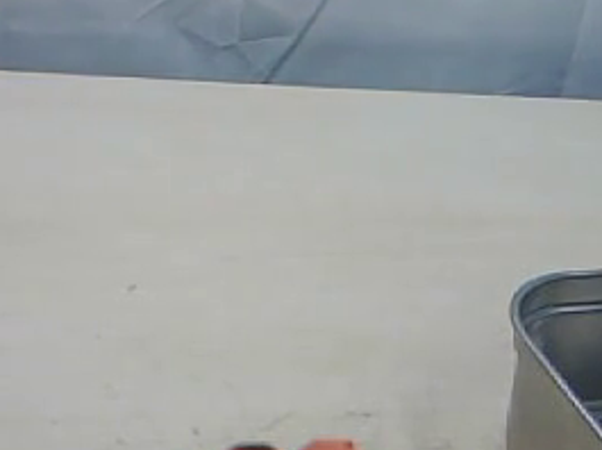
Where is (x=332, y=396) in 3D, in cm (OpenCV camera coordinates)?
(1.3, 6.8, 44.1)

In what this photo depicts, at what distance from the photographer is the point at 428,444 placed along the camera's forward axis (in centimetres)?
42.3

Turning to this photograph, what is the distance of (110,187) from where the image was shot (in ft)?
1.861

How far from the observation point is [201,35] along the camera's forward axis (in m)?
0.748

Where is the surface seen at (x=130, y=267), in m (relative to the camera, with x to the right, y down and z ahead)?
(-0.077, 0.019, 0.504)

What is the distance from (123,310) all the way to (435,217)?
188 millimetres

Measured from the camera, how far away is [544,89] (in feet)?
2.657

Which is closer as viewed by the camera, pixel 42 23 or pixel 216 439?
pixel 216 439

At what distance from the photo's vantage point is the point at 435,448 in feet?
1.385

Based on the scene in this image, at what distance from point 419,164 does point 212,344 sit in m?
0.224

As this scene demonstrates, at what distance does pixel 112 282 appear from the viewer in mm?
491

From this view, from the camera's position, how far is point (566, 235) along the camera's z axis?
0.587 metres

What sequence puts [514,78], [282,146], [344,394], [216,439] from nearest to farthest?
[216,439] → [344,394] → [282,146] → [514,78]

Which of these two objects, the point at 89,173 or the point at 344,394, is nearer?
the point at 344,394

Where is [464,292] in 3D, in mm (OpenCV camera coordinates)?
(76, 31, 523)

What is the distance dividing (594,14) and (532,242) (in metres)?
0.274

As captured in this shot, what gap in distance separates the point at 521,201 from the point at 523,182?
0.024m

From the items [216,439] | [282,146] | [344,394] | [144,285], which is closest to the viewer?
[216,439]

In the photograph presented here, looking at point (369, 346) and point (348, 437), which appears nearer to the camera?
point (348, 437)

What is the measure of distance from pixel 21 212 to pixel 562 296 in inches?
10.17

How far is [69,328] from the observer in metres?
0.457

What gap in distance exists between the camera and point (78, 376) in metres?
0.431

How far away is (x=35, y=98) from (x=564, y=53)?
375 mm
